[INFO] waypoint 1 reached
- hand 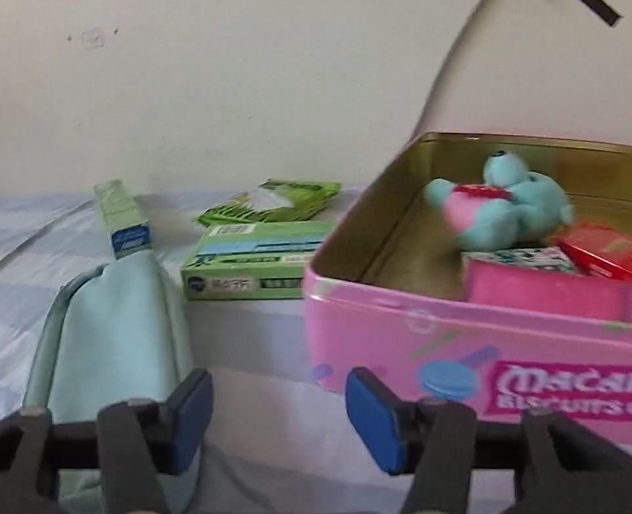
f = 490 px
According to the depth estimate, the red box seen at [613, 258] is 11.9 inches from the camera.
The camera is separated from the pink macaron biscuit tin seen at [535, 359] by 7.7 inches.
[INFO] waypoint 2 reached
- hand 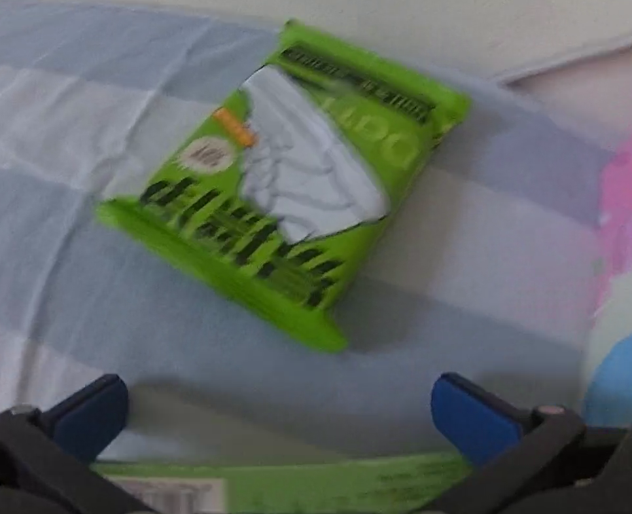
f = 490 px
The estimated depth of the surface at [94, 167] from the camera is 7.3 inches.
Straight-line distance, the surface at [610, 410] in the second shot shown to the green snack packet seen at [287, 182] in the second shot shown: 5.3 inches.
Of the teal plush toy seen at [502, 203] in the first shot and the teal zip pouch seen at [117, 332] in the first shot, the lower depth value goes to the teal zip pouch.
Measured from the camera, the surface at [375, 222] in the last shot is 6.4 inches away.
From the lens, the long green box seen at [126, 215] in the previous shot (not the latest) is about 17.7 inches away.
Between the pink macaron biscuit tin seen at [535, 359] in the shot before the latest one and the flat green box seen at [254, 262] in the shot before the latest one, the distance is 8.2 inches.
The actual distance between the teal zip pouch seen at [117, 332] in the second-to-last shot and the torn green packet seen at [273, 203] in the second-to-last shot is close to 8.3 inches.
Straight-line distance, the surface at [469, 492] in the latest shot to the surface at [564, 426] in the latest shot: 1.2 inches.
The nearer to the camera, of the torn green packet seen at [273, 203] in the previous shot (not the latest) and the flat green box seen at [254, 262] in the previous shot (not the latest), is the flat green box.
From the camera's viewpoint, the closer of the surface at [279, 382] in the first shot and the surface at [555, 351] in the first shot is the surface at [555, 351] in the first shot.
